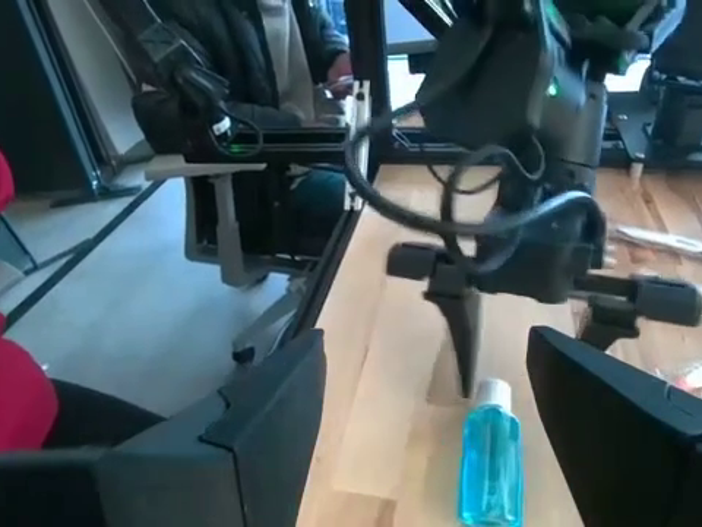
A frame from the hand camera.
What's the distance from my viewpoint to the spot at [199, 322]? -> 160.6 centimeters
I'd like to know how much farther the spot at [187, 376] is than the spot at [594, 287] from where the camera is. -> 116.8 centimeters
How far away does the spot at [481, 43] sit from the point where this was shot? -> 21.1 centimeters
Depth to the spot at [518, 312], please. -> 38.0 centimeters
